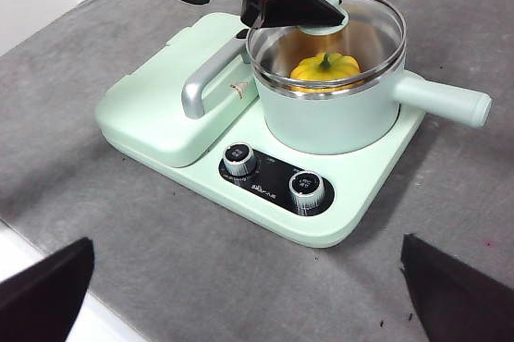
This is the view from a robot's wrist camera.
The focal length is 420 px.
The lid at (x=365, y=21) is the target. How far do I shift sideways and vertically to align? A rough figure will do. Answer in a sentence.
Depth aside, aligning with the lid at (x=365, y=21) needs a move of 13 centimetres right and 4 centimetres up.
Would the tool's pointing direction hit within 4 centimetres of the steamer at (x=332, y=120)?
No.
Looking at the image, how far left or right of the fingertips is the yellow-orange pumpkin at (x=324, y=69)? A rough figure will do. Answer in a sentence.
In the left-right direction, the yellow-orange pumpkin at (x=324, y=69) is displaced from the claw by 8 centimetres right.
Looking at this photo, what's the depth of the yellow-orange pumpkin at (x=324, y=69)? A rough figure will do. Answer in a sentence.
Seen from the camera, the yellow-orange pumpkin at (x=324, y=69) lies at a depth of 45 centimetres.
What is the projected distance from the fingertips to the lid at (x=365, y=21) along the approach direction? A rough figure will do. Answer in a sentence.
The gripper's remaining advance to be level with the lid at (x=365, y=21) is 36 centimetres.
Camera distance of the steamer at (x=332, y=120)? A rough figure will do. Answer in a sentence.
From where the picture was taken, the steamer at (x=332, y=120) is about 41 centimetres away.
